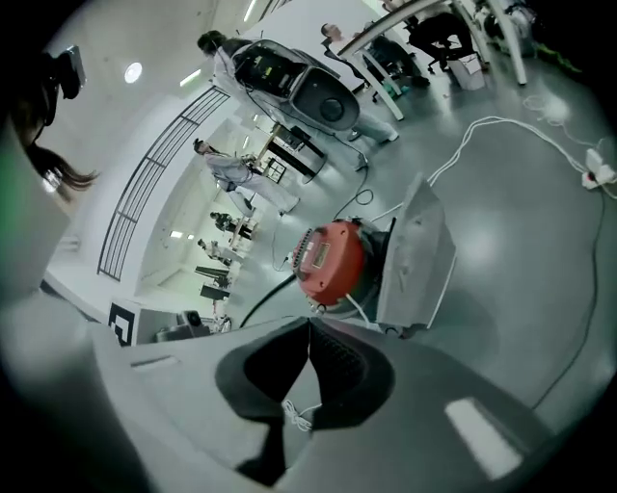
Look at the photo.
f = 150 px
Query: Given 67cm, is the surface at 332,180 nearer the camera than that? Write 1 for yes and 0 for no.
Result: 0
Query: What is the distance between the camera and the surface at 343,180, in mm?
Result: About 1267mm
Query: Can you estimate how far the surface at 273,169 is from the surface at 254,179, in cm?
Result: About 262.4cm
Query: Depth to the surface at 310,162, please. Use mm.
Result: About 2240mm
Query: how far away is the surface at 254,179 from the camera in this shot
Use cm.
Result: About 163.5cm
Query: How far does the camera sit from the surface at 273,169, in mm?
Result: About 3841mm
